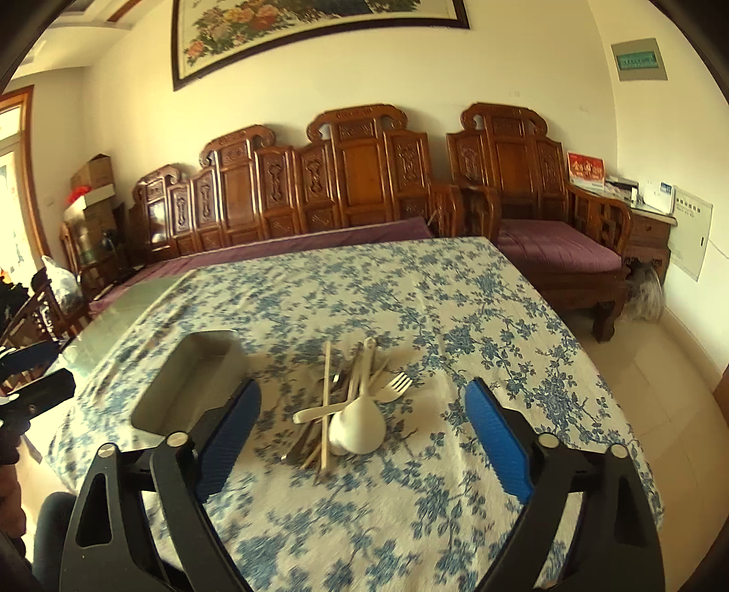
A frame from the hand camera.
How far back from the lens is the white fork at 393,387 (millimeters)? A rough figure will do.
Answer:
About 342 mm
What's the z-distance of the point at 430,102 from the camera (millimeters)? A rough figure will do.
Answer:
About 1153 mm
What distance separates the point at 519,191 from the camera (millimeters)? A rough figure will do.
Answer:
About 1229 mm
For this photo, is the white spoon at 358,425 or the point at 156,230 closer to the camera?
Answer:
The white spoon at 358,425
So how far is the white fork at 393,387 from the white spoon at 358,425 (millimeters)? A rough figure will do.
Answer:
About 86 mm
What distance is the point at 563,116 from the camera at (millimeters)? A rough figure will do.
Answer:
About 1035 mm
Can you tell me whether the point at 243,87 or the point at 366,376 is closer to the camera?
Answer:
The point at 366,376
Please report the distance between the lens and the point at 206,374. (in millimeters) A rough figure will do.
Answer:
About 397 mm
